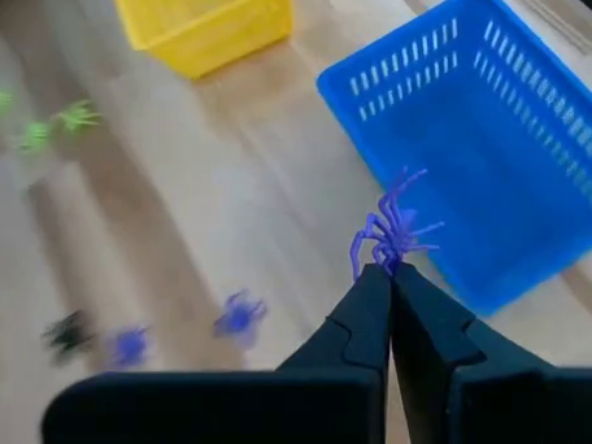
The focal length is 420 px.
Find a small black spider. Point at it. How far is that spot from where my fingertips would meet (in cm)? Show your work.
Where the fingertips would meet: pixel (393, 282), depth ≈ 10.9 cm
Small black spider: pixel (69, 339), depth ≈ 26.7 cm
Forward = object depth − fingertip depth = 26.7 − 10.9 = 15.8 cm
Right of the fingertips ≈ -19.1 cm
Down from the fingertips ≈ 6.4 cm
Distance = √(forward² + right² + down²) = √(15.8² + (-19.1)² + 6.4²) = 25.6 cm
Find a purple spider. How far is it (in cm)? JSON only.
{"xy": [239, 320], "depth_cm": 25.7}
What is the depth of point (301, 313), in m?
0.25
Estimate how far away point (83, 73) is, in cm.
33.2
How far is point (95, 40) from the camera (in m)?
0.34
